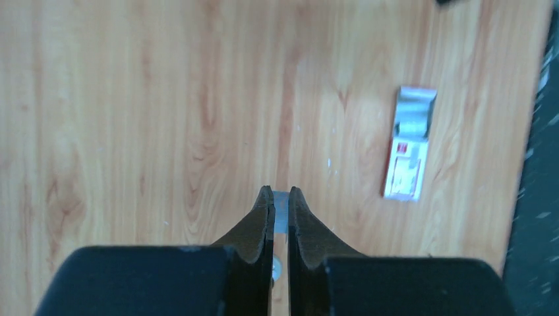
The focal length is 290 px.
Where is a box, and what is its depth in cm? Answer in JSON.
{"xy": [416, 98], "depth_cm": 30.5}
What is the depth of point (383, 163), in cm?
32.5
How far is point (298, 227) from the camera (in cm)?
9.2
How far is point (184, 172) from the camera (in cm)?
34.9
